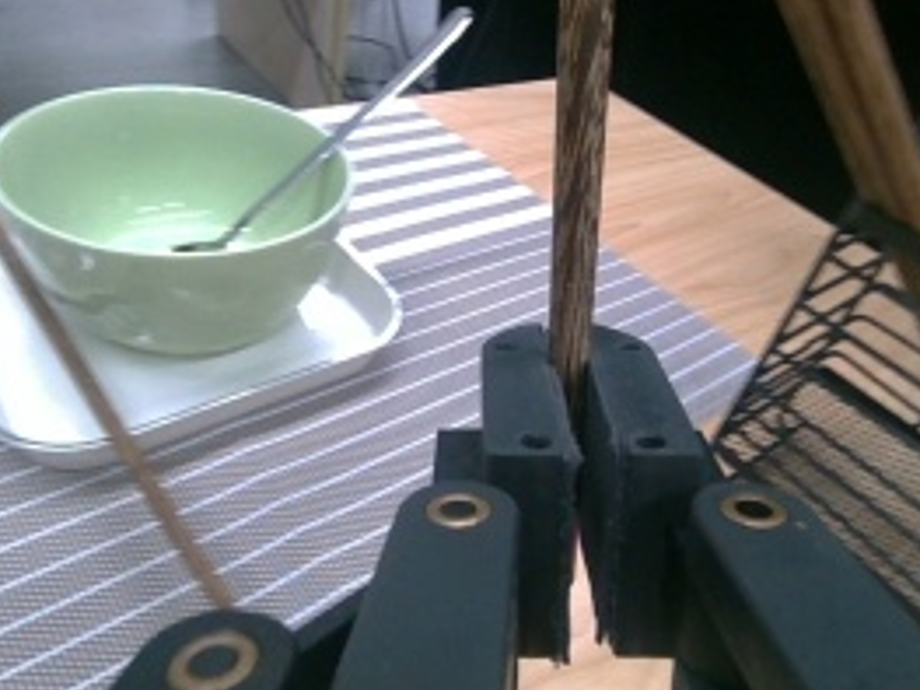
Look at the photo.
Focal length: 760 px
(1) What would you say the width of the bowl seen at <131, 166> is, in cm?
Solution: approximately 10.2 cm
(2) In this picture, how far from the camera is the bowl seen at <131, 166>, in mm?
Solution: approximately 304 mm
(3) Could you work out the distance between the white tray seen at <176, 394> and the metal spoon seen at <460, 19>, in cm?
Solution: approximately 18.0 cm
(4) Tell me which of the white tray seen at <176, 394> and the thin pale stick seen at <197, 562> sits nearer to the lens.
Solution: the thin pale stick
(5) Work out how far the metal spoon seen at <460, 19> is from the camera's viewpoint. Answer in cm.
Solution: approximately 30.1 cm
